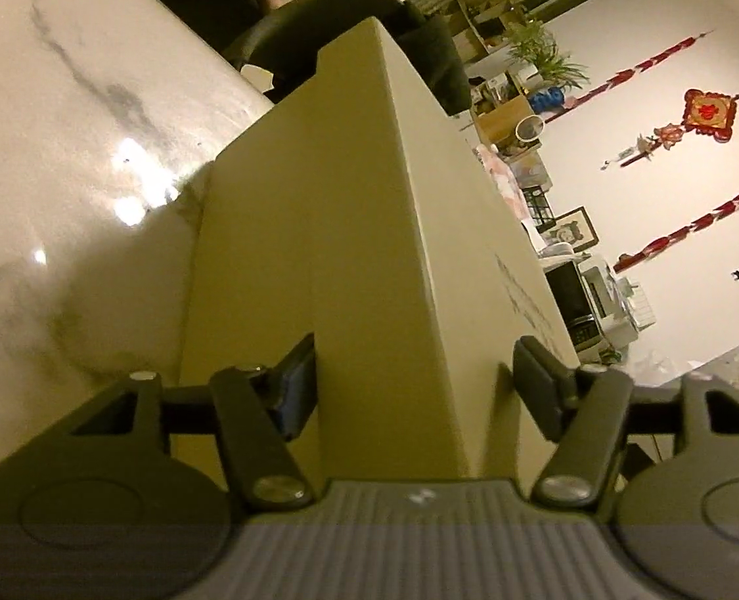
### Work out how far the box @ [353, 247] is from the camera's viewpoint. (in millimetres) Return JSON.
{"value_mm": 142}

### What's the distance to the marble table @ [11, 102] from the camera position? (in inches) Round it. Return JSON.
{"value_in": 7}

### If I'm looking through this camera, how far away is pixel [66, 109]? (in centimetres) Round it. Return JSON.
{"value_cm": 22}

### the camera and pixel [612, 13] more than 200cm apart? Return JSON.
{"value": true}

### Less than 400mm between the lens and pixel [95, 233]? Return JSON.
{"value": true}

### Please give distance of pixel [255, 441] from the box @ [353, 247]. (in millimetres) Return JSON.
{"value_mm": 77}

